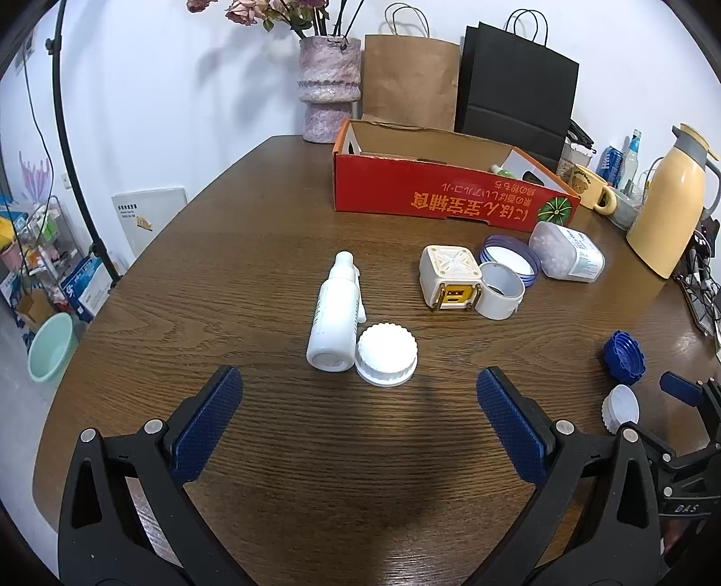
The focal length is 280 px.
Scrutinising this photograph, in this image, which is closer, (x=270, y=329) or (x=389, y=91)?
(x=270, y=329)

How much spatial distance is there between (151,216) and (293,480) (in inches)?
41.58

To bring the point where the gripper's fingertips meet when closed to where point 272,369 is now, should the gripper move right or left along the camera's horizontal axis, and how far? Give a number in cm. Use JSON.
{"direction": "left", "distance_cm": 5.4}

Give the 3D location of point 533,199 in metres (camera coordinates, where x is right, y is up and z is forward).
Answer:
(0.214, 0.106, 0.279)

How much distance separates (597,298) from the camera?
0.233m

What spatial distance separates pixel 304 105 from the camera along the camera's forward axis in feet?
1.829

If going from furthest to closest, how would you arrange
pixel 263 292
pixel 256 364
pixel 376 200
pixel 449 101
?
pixel 449 101 → pixel 376 200 → pixel 263 292 → pixel 256 364

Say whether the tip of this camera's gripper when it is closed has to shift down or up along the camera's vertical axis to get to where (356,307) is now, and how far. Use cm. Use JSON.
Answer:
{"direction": "up", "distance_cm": 2.1}

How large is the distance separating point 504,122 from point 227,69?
66.7 cm

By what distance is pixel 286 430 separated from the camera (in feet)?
0.454

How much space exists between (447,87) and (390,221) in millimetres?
403

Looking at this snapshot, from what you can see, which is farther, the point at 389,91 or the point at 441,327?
the point at 389,91

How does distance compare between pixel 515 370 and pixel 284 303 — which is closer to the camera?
pixel 515 370

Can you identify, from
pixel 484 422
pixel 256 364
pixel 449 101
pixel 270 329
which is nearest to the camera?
pixel 484 422

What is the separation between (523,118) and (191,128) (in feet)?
2.770

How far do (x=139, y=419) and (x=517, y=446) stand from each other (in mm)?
206

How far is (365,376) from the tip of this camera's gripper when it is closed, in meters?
0.038

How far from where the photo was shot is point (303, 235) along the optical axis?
275mm

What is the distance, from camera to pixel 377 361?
0.158 metres

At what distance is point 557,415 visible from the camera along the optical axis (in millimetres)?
142

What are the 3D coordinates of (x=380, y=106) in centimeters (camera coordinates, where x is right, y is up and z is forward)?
(4.8, 38.5, 50.7)

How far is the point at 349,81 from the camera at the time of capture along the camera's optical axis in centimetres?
43.5

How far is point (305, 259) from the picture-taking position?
0.246m

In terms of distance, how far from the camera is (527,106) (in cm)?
40.9

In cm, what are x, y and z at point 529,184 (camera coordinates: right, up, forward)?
(20.0, 11.9, 26.5)

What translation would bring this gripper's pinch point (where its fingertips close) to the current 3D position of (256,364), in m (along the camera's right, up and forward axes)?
(-0.066, -0.017, 0.037)

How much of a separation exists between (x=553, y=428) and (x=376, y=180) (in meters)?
0.271
